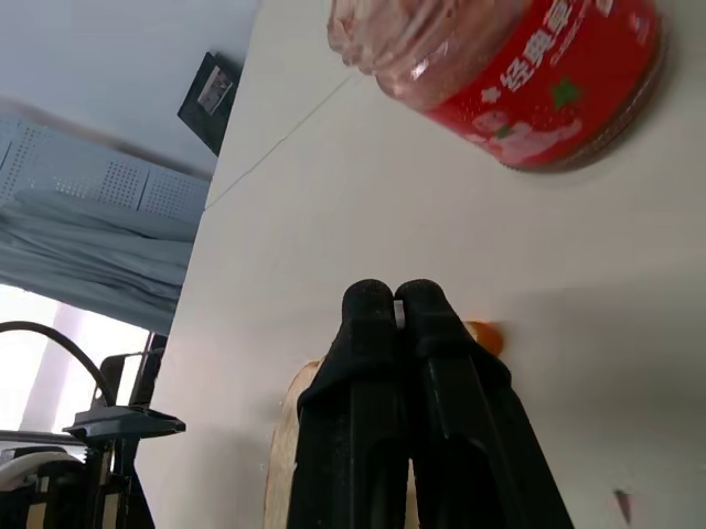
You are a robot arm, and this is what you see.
Q1. How far off is the point at (x=29, y=123) from whoever took this picture? Reply in plain English.
A1. The distance between the lens and the point at (x=29, y=123) is 1160mm.

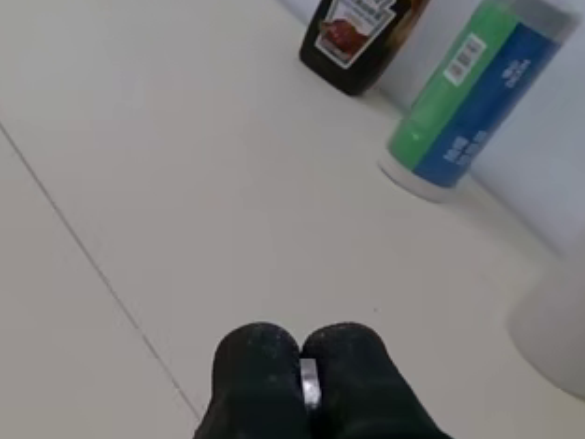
Q2. How far off is the point at (x=561, y=264) from whoever took this picture? Reply in plain English.
A2. The distance between the lens and the point at (x=561, y=264) is 422mm.

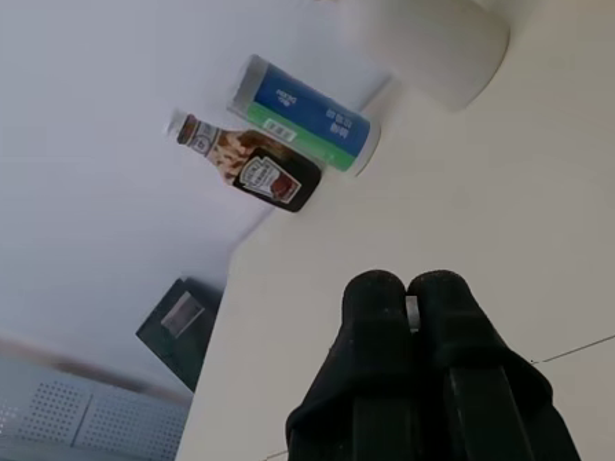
Q3. How far off is the point at (x=350, y=293) from whoever took this picture? Reply in plain English.
A3. The distance between the lens and the point at (x=350, y=293) is 89mm.

